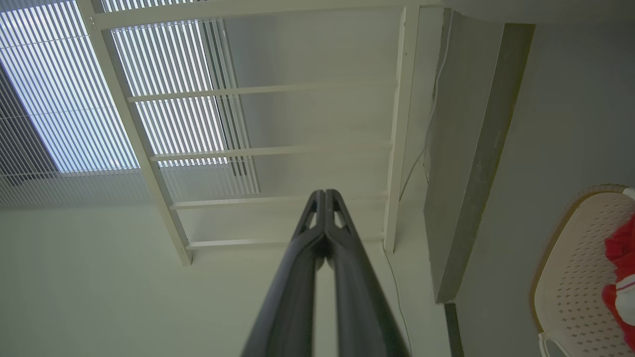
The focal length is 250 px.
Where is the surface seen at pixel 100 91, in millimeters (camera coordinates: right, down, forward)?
(-883, -353, 947)

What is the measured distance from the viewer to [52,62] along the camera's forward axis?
878 millimetres

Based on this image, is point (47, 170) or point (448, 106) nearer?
point (448, 106)

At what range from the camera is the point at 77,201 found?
1.179 meters

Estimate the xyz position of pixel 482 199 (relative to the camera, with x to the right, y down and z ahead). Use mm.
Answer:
(498, 65, 714)

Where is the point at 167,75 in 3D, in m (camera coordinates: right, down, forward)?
(-0.513, -0.355, 0.814)

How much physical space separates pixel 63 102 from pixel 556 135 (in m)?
1.662

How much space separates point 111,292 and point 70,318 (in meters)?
0.204

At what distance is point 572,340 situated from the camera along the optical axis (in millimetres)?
352

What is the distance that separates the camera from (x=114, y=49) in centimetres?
67.2

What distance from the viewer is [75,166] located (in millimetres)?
1119

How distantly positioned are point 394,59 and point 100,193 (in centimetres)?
148.0

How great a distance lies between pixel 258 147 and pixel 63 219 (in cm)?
104.3

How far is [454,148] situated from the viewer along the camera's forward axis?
757mm

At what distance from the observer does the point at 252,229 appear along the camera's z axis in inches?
42.04

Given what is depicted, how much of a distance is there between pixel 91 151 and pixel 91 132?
4.04 inches

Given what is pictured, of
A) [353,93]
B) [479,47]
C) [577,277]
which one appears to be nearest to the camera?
[577,277]

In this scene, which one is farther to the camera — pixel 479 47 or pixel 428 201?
pixel 428 201

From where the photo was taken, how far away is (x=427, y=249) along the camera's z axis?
1.005 meters

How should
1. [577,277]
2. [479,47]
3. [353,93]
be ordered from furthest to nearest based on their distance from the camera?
[353,93]
[479,47]
[577,277]

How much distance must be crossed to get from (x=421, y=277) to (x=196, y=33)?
47.53 inches

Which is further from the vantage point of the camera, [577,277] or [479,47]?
[479,47]

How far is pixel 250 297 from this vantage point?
3.174 ft
